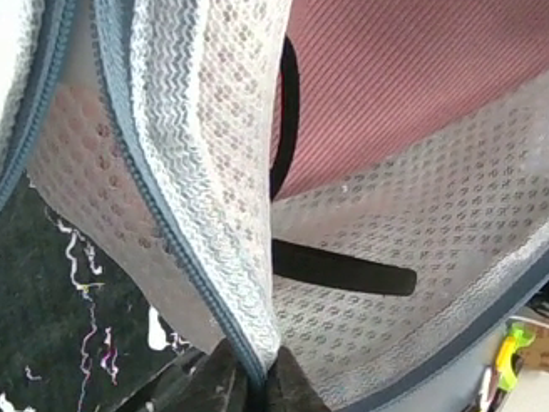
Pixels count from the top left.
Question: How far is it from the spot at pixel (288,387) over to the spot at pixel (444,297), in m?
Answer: 0.082 m or so.

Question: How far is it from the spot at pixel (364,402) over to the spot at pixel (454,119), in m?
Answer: 0.078 m or so.

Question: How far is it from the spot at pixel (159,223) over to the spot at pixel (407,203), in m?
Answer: 0.096 m or so.

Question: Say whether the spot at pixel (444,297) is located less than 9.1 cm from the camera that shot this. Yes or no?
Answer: no

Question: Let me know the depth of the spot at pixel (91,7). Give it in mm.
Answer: Close to 96 mm.

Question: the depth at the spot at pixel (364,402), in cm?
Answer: 15.8 cm from the camera.

